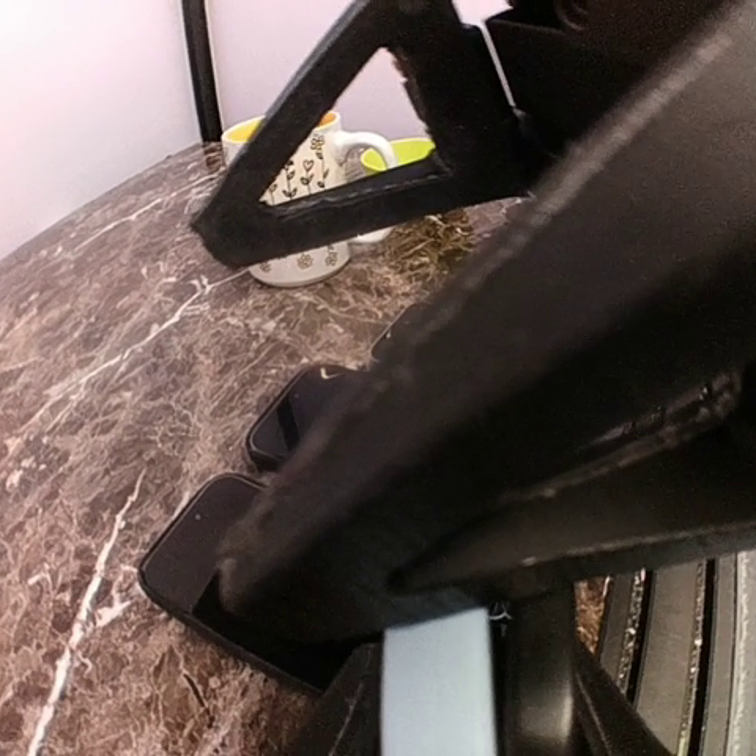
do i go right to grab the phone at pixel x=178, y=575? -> no
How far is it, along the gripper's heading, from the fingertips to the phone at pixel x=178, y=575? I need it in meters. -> about 0.086 meters
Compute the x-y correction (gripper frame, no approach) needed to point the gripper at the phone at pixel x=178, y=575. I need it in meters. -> 0.122 meters left, 0.071 meters down
